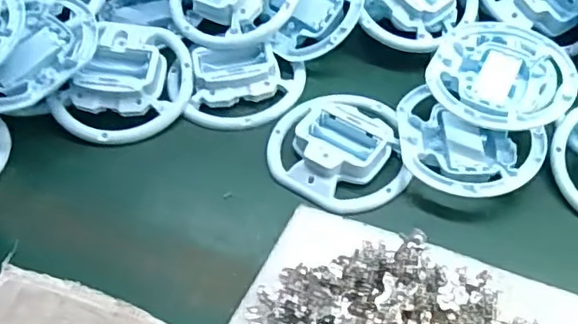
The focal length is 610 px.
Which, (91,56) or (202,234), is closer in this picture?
(202,234)

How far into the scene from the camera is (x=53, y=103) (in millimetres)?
463

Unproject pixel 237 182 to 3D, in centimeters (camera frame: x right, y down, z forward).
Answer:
(-3.4, 1.4, 42.6)

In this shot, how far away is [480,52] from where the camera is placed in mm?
440

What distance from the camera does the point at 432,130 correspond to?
1.400 ft

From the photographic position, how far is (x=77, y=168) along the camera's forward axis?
0.449m

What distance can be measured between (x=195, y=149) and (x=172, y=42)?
0.094m

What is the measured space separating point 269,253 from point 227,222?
0.141 feet

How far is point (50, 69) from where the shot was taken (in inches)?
18.25

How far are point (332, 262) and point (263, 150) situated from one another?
0.376ft

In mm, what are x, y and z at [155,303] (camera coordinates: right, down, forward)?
(-78, 85, 374)

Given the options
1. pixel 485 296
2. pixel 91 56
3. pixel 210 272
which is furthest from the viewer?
pixel 91 56

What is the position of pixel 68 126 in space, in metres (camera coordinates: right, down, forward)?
(-0.156, -0.025, 0.461)

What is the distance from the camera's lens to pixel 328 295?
334mm

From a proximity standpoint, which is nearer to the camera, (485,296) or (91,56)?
(485,296)

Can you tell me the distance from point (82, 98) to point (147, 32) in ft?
0.234

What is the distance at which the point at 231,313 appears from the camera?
1.159ft

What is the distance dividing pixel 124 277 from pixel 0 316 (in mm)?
70

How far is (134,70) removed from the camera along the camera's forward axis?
0.470 meters

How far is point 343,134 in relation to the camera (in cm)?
42.5

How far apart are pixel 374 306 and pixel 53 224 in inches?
8.69

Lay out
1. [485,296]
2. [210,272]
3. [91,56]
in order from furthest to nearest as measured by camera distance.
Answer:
1. [91,56]
2. [210,272]
3. [485,296]
